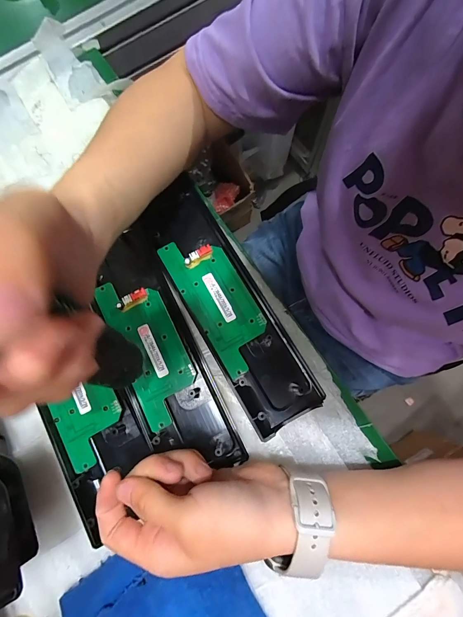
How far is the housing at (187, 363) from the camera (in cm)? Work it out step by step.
Edge pixels: (125, 232), (231, 466)
True size ≈ 22.6 cm
Size in the image = √((231 - 125)² + (466 - 232)²) = 257 px
Focal length ≈ 300 px
Depth = focal length · true size / size in the image = 300 · 22.6 / 257 = 26.4 cm
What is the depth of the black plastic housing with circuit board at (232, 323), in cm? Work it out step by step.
Edge pixels: (160, 195), (294, 419)
True size ≈ 24.0 cm
Size in the image = √((294 - 160)² + (419 - 195)²) = 261 px
Depth = focal length · true size / size in the image = 300 · 24.0 / 261 = 27.6 cm
